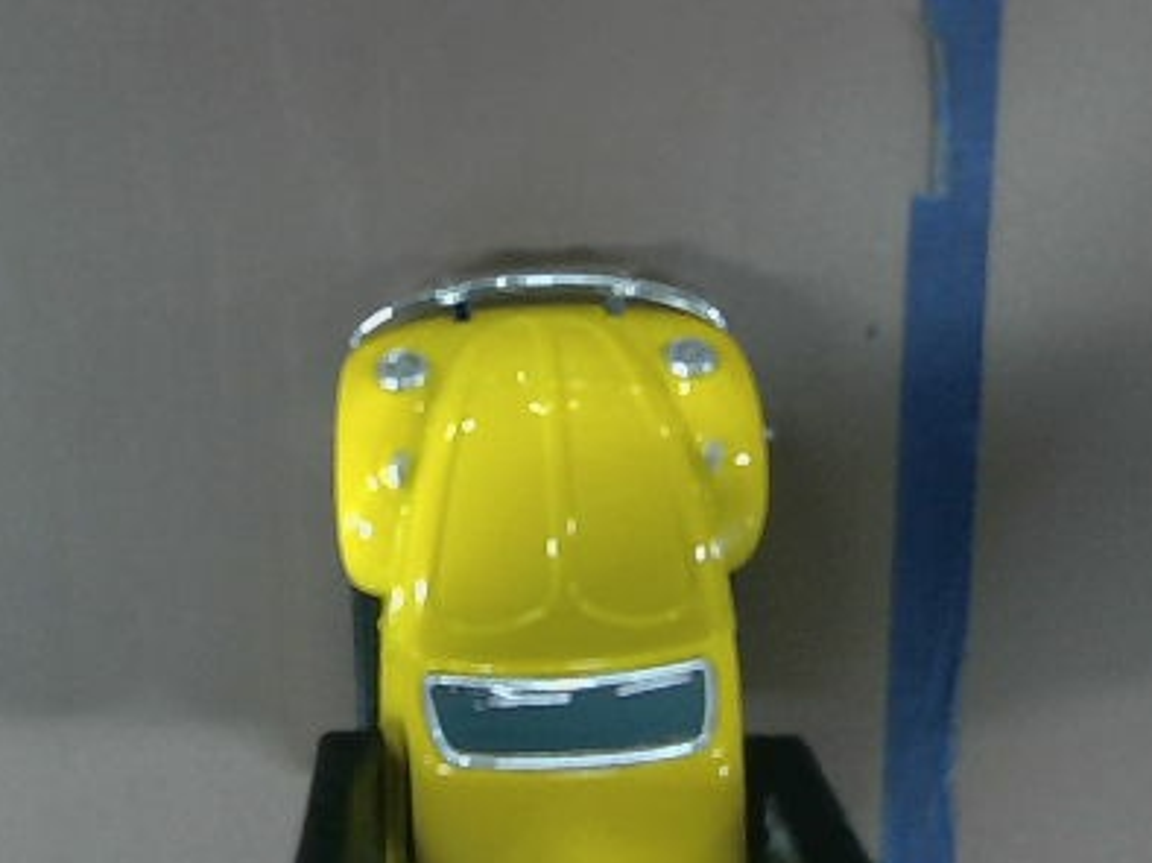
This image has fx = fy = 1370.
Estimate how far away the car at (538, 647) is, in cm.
13.8
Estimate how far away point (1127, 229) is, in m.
0.171
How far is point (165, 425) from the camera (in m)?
0.172
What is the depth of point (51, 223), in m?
0.165
